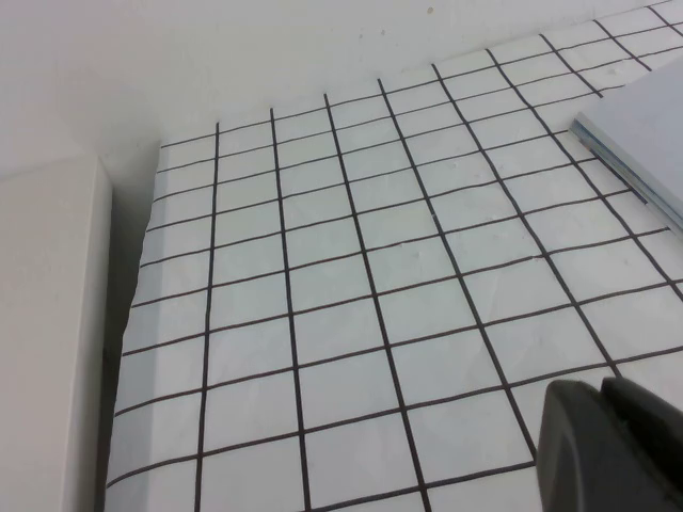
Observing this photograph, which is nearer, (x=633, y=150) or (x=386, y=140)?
(x=633, y=150)

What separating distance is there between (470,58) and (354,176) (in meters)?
0.187

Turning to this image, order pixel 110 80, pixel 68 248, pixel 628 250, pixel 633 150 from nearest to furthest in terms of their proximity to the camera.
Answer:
pixel 628 250 → pixel 633 150 → pixel 68 248 → pixel 110 80

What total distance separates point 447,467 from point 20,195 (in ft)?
1.425

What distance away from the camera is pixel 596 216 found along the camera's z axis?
38.3cm

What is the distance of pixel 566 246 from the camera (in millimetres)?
368

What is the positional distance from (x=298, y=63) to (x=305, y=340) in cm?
29.3

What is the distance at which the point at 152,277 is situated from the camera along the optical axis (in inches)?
16.67

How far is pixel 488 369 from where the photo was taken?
1.035 feet

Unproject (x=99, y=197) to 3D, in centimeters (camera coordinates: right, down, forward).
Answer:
(-19.7, -5.6, 53.8)

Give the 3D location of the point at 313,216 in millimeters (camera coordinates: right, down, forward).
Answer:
(-17, -34, 440)

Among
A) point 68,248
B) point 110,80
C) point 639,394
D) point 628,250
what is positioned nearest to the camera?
point 639,394

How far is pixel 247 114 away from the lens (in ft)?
1.872

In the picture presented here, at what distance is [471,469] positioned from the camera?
278 millimetres

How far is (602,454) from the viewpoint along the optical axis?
8.5 centimetres

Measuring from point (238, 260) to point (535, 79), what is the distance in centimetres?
28.5

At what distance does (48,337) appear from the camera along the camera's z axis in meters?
0.400

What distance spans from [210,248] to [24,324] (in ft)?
0.414

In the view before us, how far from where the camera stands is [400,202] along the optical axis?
432mm

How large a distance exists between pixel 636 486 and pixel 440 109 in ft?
1.523

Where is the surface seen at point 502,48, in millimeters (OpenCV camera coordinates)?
(145, -190, 570)

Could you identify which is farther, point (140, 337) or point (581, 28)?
point (581, 28)
